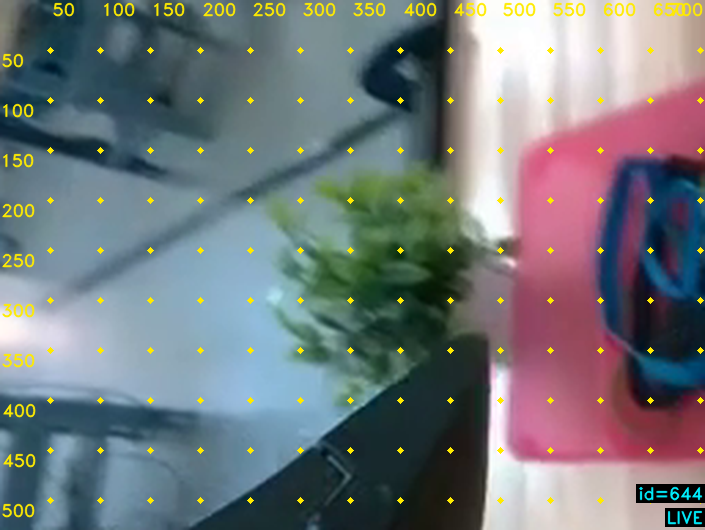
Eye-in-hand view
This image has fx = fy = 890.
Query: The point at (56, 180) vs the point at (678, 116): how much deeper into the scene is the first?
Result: About 5.10 m
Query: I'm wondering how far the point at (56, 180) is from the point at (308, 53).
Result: About 2.79 m
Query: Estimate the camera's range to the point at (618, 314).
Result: About 0.49 m
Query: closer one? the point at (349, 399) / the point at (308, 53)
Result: The point at (349, 399)
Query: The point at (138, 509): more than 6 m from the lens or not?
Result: No
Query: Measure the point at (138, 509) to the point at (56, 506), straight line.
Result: About 0.27 m
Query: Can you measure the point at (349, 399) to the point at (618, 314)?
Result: About 0.17 m
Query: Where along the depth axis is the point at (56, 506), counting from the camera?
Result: About 3.36 m
